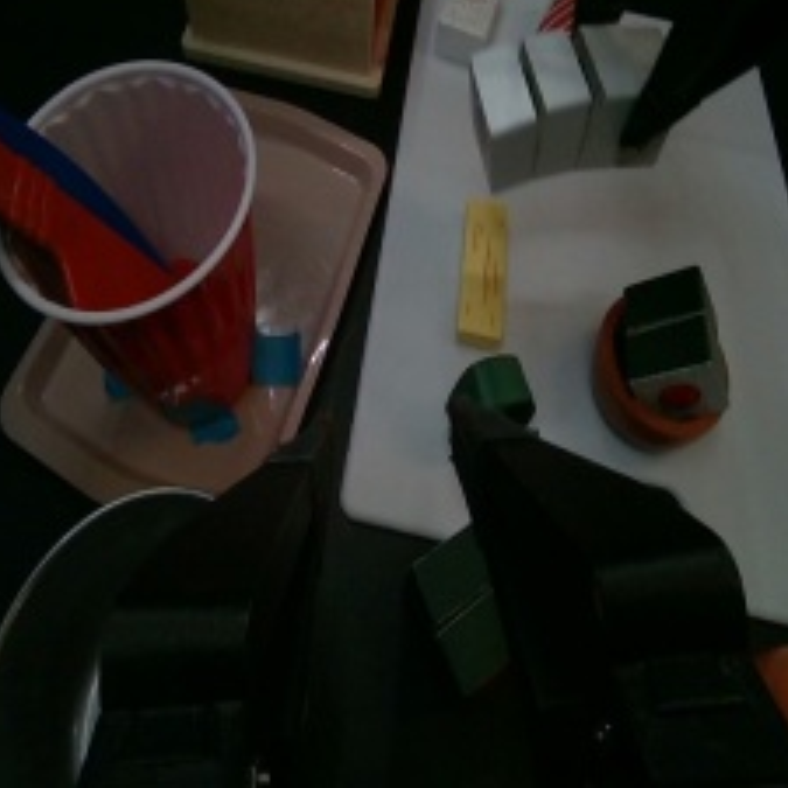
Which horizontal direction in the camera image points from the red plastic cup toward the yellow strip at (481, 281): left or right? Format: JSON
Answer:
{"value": "right"}
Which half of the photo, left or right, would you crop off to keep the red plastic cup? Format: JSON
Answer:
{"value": "right"}
